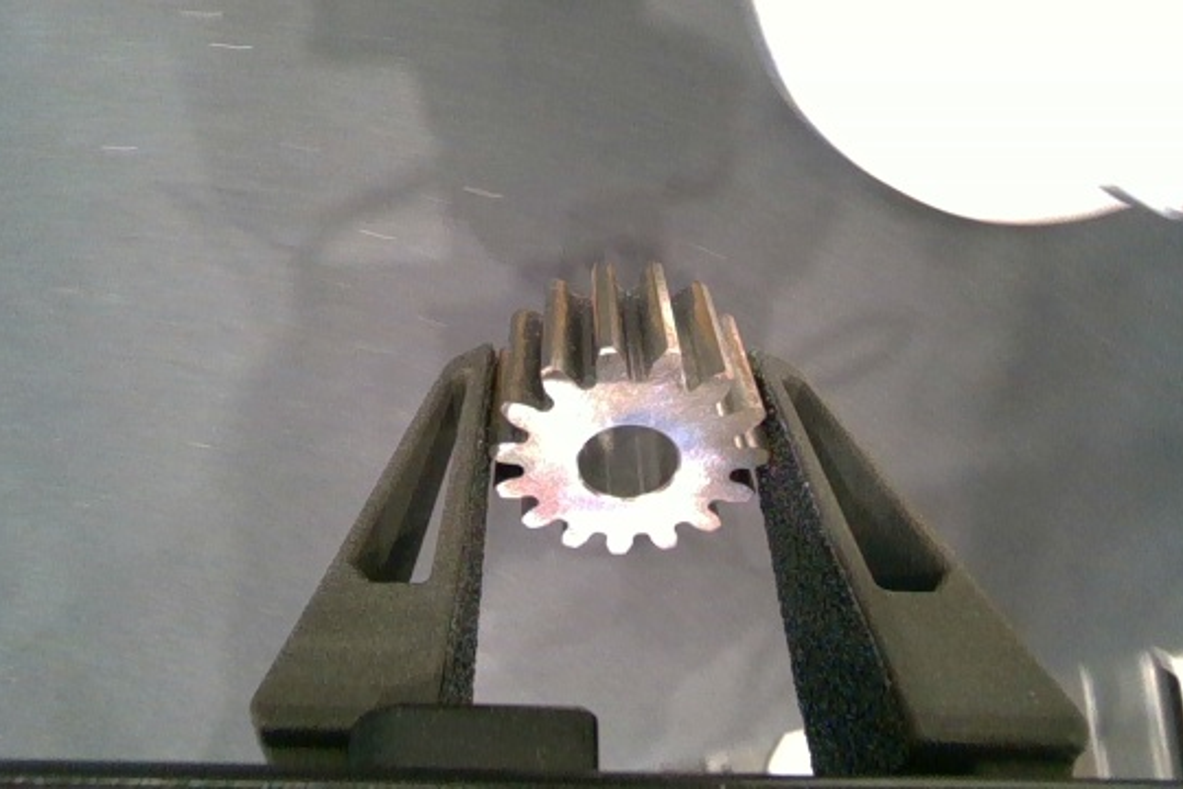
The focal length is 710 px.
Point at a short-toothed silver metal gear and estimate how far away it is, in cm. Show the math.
Position in the image: (629, 402)
Endpoints: (500, 414), (761, 403)
Size in pixels = sqrt((761 - 500)^2 + (414 - 403)^2) = 261 px
Physical size: about 3.7 cm
Depth = focal length * physical size / size in pixels = 710 * 3.7 / 261 = 10.1 cm
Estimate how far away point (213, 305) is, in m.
0.16
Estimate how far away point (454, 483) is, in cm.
8.9
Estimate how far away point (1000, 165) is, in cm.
15.0
